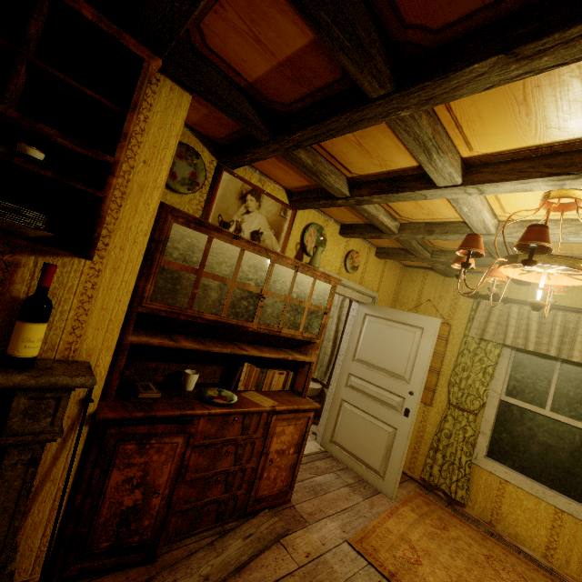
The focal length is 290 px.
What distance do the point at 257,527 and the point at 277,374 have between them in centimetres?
120

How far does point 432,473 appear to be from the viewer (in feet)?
12.0

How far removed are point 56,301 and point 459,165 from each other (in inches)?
90.6

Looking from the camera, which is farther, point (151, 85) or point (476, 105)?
point (151, 85)

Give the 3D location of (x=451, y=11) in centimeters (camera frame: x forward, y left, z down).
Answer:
(99, -54, -95)

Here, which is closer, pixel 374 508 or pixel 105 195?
pixel 105 195

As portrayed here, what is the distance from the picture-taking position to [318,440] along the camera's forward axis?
13.5 feet

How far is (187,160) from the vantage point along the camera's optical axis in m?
2.26

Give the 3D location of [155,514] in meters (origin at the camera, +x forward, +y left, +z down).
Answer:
(1.83, 0.85, 1.41)

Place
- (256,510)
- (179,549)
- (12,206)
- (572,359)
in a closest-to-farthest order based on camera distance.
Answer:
(12,206)
(179,549)
(256,510)
(572,359)

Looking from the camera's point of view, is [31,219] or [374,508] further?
[374,508]

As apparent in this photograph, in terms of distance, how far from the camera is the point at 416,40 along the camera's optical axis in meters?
1.11

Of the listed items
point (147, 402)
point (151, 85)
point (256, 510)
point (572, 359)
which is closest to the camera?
point (151, 85)

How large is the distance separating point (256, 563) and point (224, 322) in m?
1.71

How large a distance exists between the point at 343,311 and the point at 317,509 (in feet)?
10.0

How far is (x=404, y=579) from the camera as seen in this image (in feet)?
7.38

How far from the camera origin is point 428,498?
352 cm

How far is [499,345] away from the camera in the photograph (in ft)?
11.4

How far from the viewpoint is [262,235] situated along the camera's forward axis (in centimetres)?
282

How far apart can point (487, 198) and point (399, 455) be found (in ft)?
9.16

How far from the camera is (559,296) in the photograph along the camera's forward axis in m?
3.28

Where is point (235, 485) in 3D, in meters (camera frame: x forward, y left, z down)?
(2.33, 0.45, 1.55)

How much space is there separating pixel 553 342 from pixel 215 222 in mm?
3679
